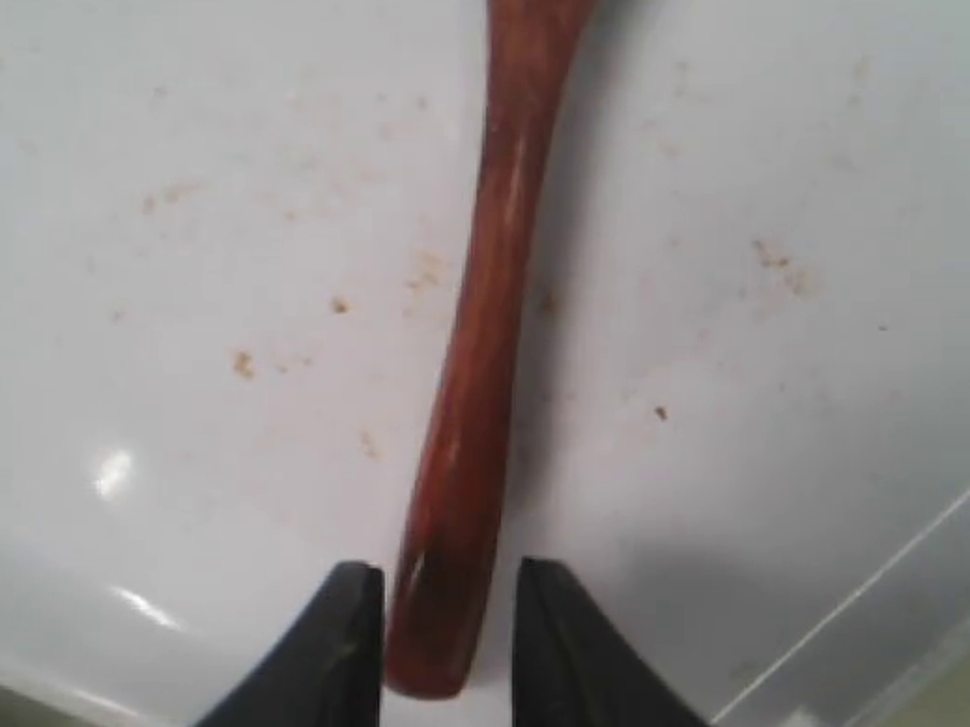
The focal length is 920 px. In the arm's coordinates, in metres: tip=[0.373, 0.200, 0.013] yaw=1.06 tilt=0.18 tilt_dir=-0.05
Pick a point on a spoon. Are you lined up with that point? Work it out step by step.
Spoon: at (499, 251)
Where the gripper would land: (447, 556)
Error right in the image: about 0.007 m
Error up in the image: about 0.043 m
Image right, in the arm's axes = (cos(yaw), sin(yaw)) = (cos(1.06), sin(1.06)) = (0.489, 0.872)
Image up, in the arm's axes = (-sin(yaw), cos(yaw)) = (-0.872, 0.489)
Move = error right * image right + error up * image up = 0.007 * (0.489, 0.872) + 0.043 * (-0.872, 0.489) = (-0.034, 0.027) m
Goal = tip + move = (0.373, 0.200) + (-0.034, 0.027) = (0.339, 0.227) m
Distance to move = sqrt((-0.034)^2 + 0.027^2) = 0.043 m
Lined up (within 0.02 m)? 0.043 >= 0.02, so no
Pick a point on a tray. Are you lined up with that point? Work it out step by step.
Tray: at (146, 199)
Where the gripper would land: (447, 556)
Error right in the image: about -0.039 m
Error up in the image: about 0.048 m
Image right, in the arm's axes = (cos(yaw), sin(yaw)) = (cos(1.06), sin(1.06)) = (0.489, 0.872)
Image up, in the arm's axes = (-sin(yaw), cos(yaw)) = (-0.872, 0.489)
Move = error right * image right + error up * image up = -0.039 * (0.489, 0.872) + 0.048 * (-0.872, 0.489) = (-0.061, -0.011) m
Goal = tip + move = (0.373, 0.200) + (-0.061, -0.011) = (0.312, 0.189) m
Distance to move = sqrt((-0.061)^2 + (-0.011)^2) = 0.062 m
Lined up (within 0.02 m)? 0.062 >= 0.02, so no
